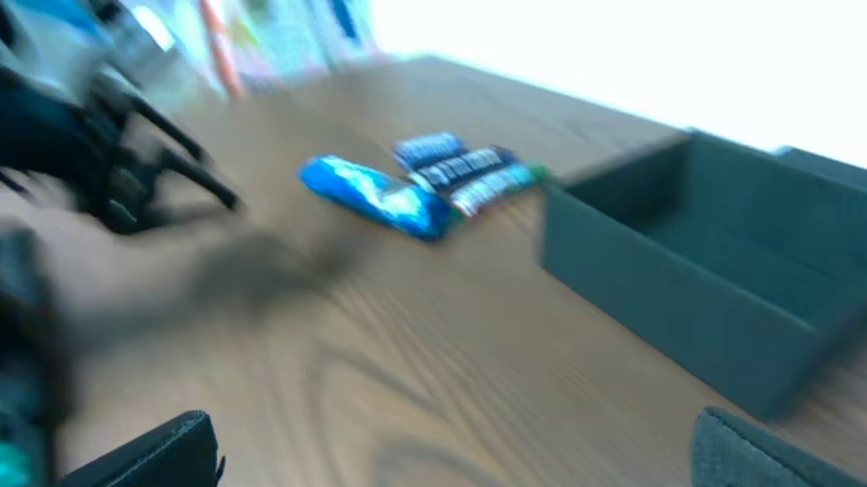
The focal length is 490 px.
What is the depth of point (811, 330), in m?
0.242
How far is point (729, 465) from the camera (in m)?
0.082
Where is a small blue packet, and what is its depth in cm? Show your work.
Location: (385, 198)
Opposite edges: (367, 216), (385, 173)
Span in the image = sqrt((385 - 367)^2 + (216 - 173)^2) = 47 px
True span: about 4.5 cm
Distance from the camera = focal length * true span / span in the image = 490 * 4.5 / 47 = 46.9 cm
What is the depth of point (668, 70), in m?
0.670
